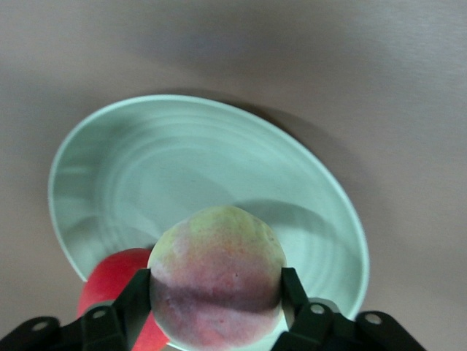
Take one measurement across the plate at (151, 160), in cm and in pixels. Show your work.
True size ≈ 20.6 cm
Edge pixels: (49, 176), (358, 219)
Apparent size = √((358 − 49)² + (219 − 176)²) = 312 px
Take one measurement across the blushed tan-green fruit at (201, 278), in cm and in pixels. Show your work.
True size ≈ 6.4 cm
Edge pixels: (151, 278), (280, 278)
Apparent size = 280 − 151 = 129 px
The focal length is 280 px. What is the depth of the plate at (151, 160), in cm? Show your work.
Depth = focal length × true size ÷ apparent size = 280 × 20.6 ÷ 312 = 18.5 cm
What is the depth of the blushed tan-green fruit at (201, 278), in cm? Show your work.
Depth = focal length × true size ÷ apparent size = 280 × 6.4 ÷ 129 = 13.9 cm
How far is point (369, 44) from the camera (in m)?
0.136
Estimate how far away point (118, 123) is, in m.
0.179
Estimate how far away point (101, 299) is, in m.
0.179
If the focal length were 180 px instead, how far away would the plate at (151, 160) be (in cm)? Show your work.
Depth = focal length × true size ÷ apparent size = 180 × 20.6 ÷ 312 = 11.9 cm
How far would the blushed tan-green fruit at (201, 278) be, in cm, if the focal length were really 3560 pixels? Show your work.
Depth = focal length × true size ÷ apparent size = 3560 × 6.4 ÷ 129 = 176.6 cm
